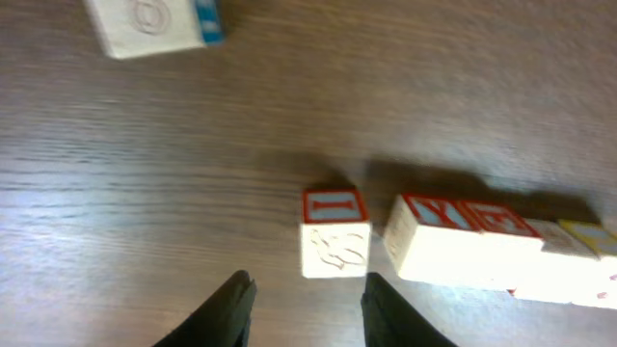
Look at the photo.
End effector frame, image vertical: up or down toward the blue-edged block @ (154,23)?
up

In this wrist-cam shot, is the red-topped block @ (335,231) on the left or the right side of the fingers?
right

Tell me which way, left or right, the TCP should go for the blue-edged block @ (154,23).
left

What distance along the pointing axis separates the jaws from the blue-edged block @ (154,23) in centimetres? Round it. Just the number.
4

